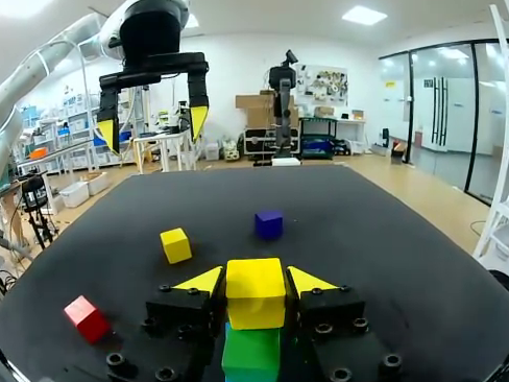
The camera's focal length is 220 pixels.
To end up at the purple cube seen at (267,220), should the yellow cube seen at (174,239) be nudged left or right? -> Right.
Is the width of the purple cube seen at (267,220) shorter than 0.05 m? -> Yes.
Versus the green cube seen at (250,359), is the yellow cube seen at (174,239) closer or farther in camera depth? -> Farther.
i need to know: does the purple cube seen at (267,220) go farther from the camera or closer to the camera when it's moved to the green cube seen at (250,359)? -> Closer.
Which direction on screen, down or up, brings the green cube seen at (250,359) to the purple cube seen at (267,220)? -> Up.
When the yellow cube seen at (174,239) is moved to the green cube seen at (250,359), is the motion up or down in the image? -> Down.
